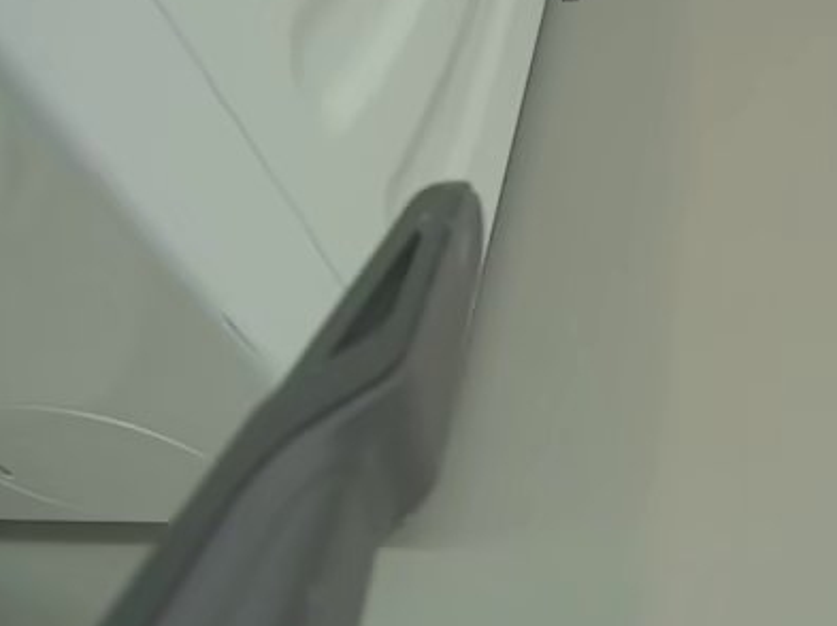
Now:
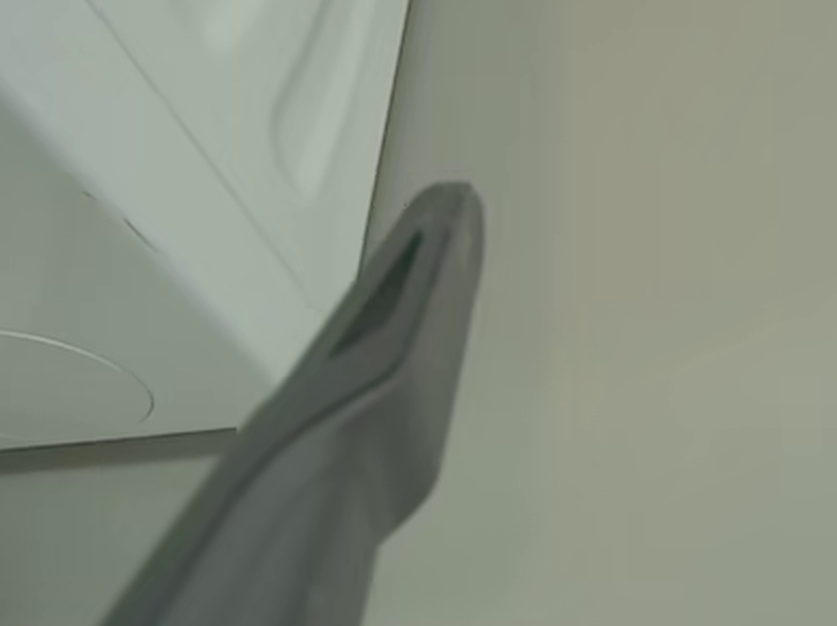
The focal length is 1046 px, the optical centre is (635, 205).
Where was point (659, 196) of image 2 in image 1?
[785, 294]
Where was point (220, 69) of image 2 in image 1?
[335, 143]
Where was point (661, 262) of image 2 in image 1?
[785, 370]
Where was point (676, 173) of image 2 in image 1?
[805, 269]
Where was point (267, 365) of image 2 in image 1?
hidden
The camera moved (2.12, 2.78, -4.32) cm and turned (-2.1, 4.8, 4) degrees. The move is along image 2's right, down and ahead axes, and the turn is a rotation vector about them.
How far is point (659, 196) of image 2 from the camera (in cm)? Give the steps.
Same point in image 1: (785, 294)
Lens distortion: small
Corrected for the turn = (785, 294) rotated by (2.1, -4.8, -4) degrees = (701, 247)
Shift in y = 247 - 196 = 51 px
Pixels from centre = 247 - 205 = 42 px
Depth = (focal length · move down - pixels from centre · move ahead) / shift = (1046 · 2.78 - 42 · (-4.32)) / 51 = (2907.88 - (-181.44)) / 51 = 3089.32 / 51 = 60.6 cm
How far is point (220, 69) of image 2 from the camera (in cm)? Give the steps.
Same point in image 1: (335, 143)
Lens distortion: small
Corrected for the turn = (335, 143) rotated by (2.1, -4.8, -4) degrees = (232, 127)
Shift in y = 127 - 69 = 58 px
Pixels from centre = 127 - 205 = -78 px
Depth = (focal length · move down - pixels from centre · move ahead) / shift = (1046 · 2.78 - (-78) · (-4.32)) / 58 = (2907.88 - 336.96) / 58 = 2570.92 / 58 = 44.3 cm
